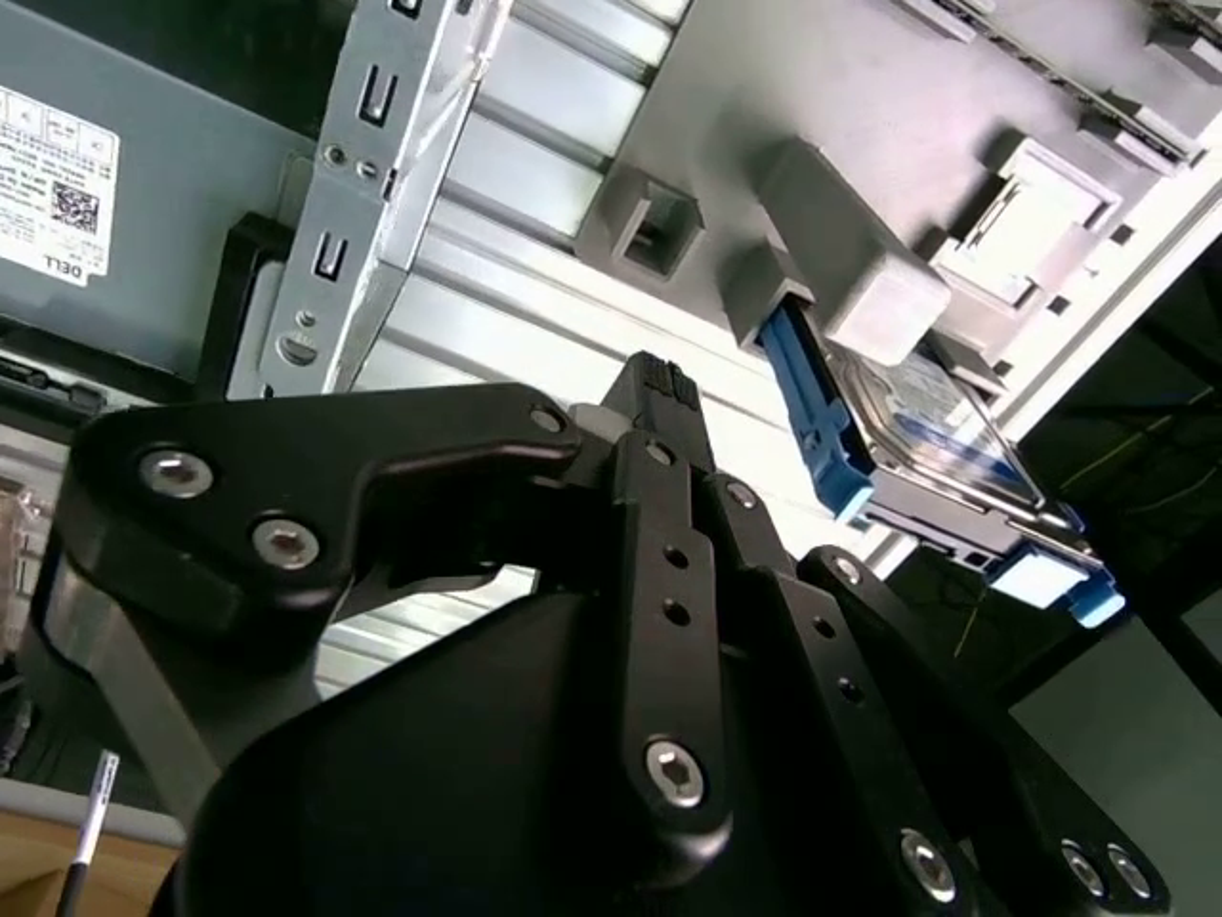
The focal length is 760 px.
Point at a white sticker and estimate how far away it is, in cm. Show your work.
Pixel: (58, 157)
Edges: (60, 111), (60, 277)
Span in the image = 277 - 111 = 166 px
Actual span ≈ 4.1 cm
Depth = focal length × actual span / span in the image = 760 × 4.1 / 166 = 18.8 cm
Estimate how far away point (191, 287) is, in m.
0.190
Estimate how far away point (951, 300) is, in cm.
35.5
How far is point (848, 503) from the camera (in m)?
0.227
